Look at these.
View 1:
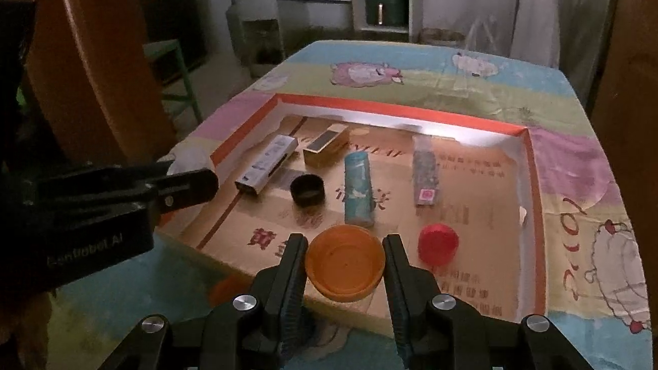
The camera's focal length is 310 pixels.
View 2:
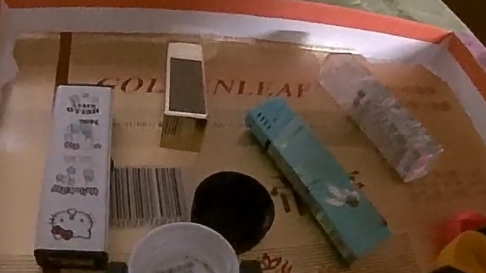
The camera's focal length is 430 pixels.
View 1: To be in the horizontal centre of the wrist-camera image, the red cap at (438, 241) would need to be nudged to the left.
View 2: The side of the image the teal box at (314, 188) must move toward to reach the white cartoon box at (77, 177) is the left.
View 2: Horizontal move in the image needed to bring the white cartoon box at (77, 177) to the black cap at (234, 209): right.
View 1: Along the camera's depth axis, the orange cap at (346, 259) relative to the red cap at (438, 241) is closer.
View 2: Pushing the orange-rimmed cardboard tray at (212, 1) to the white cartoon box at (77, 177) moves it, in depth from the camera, closer
